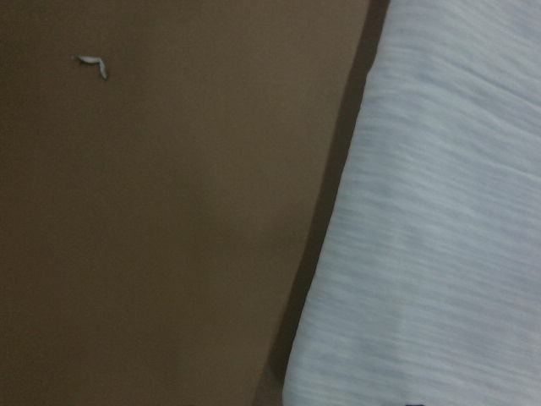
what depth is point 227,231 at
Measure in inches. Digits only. 6.3
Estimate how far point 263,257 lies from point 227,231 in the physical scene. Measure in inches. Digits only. 0.7
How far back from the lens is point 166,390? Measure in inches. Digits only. 6.3
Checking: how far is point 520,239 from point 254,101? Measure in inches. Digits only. 5.0
